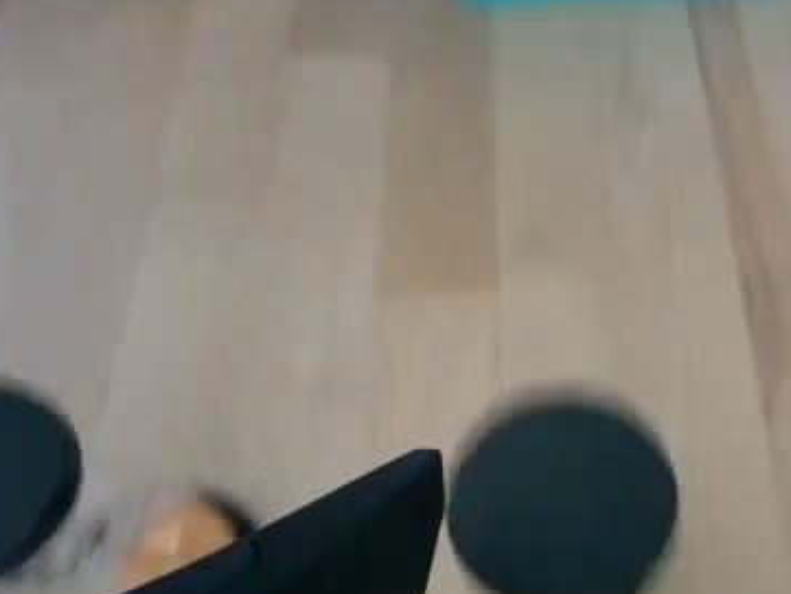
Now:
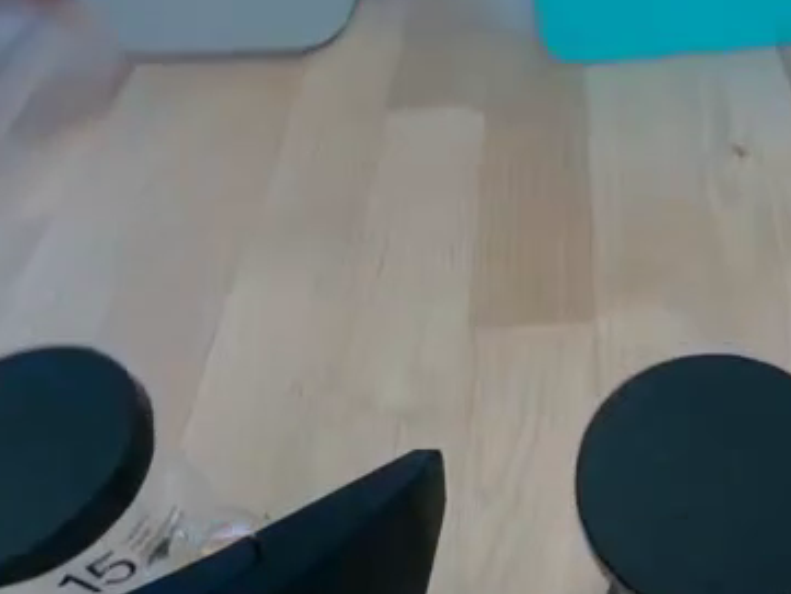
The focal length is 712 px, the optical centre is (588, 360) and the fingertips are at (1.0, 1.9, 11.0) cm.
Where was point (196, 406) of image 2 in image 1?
[112, 386]
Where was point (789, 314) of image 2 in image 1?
[675, 286]
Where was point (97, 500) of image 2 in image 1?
[40, 520]
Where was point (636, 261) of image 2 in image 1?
[537, 230]
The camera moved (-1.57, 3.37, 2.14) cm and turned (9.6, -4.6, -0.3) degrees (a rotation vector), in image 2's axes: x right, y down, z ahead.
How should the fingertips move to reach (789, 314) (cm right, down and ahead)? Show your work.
Same point in image 1: (675, 286)
Lens distortion: small
With the camera's turn undone = (675, 286) rotated by (-9.6, 4.6, 0.3) degrees = (734, 406)
Parallax in y = 406 - 314 = 92 px
Pixels from centre = 406 - 360 = 46 px
Depth = (focal length * move down - pixels from centre * move ahead) / parallax = (712 * 3.37 - 46 * 2.14) / 92 = (2399.44 - 98.44) / 92 = 2301 / 92 = 25.0 cm
Right of the camera = (x - centre x) * depth / focal length = (789 - 588) * 25.0 / 712 = 7.1 cm
Down from the camera = (y - centre y) * depth / focal length = (314 - 360) * 25.0 / 712 = -1.6 cm
From the fingertips = (right, down, depth) - fingertips = (7.1, -1.6, 25.0) - (1.0, 1.9, 11.0) = (6.1, -3.5, 14.0) cm
Is that point where the fingertips would close? no
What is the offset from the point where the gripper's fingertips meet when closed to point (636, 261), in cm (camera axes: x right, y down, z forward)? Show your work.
Same point in image 1: (537, 230)
Lens distortion: small
With the camera's turn undone = (537, 230) rotated by (-9.6, 4.6, 0.3) degrees = (595, 351)
Parallax in y = 351 - 261 = 90 px
Pixels from centre = 351 - 360 = -9 px
Depth = (focal length * move down - pixels from centre * move ahead) / parallax = (712 * 3.37 - (-9) * 2.14) / 90 = (2399.44 - (-19.26)) / 90 = 2418.7 / 90 = 26.9 cm
Right of the camera = (x - centre x) * depth / focal length = (636 - 588) * 26.9 / 712 = 1.8 cm
Down from the camera = (y - centre y) * depth / focal length = (261 - 360) * 26.9 / 712 = -3.7 cm
From the fingertips = (right, down, depth) - fingertips = (1.8, -3.7, 26.9) - (1.0, 1.9, 11.0) = (0.8, -5.6, 15.9) cm
Is that point where the fingertips would close? no
